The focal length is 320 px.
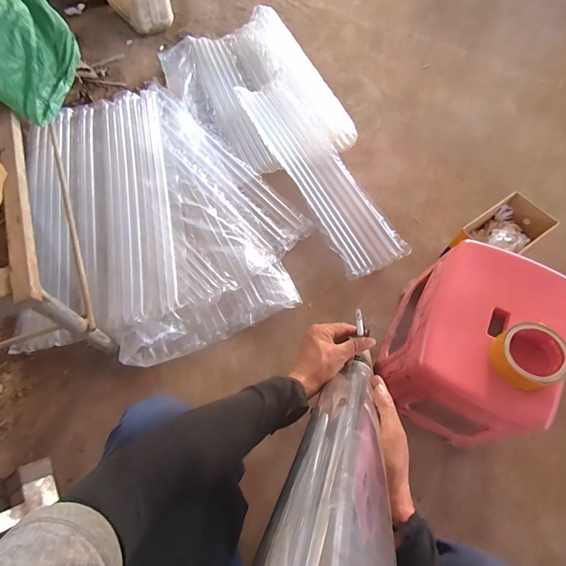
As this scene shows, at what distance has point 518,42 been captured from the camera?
1.356 meters

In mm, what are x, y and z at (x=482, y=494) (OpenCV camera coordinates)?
(416, 442, 672)

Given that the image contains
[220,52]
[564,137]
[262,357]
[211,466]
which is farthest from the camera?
[220,52]

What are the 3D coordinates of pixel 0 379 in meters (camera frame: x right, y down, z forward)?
(-0.647, 0.220, 0.735)

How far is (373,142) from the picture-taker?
110.4 cm

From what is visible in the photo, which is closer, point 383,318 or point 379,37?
point 383,318

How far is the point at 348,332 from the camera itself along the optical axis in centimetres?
47.8

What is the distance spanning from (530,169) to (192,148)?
109.0 centimetres

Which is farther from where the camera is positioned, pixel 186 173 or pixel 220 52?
pixel 220 52

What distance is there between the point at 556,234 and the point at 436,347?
2.374ft

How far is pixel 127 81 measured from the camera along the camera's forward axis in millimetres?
1236

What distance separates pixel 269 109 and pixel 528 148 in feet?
2.899

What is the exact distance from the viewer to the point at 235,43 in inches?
51.90

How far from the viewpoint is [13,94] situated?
616 mm

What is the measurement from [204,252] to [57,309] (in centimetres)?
37.5

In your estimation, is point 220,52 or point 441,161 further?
point 220,52

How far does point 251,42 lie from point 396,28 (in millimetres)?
622

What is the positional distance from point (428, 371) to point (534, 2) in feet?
6.488

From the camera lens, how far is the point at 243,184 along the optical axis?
3.240 ft

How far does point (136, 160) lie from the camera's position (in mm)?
954

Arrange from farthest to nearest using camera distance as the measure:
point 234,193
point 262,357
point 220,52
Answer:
point 220,52, point 234,193, point 262,357

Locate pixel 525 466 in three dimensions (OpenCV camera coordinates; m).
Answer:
(0.515, 0.390, 0.686)

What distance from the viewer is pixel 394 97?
3.936ft
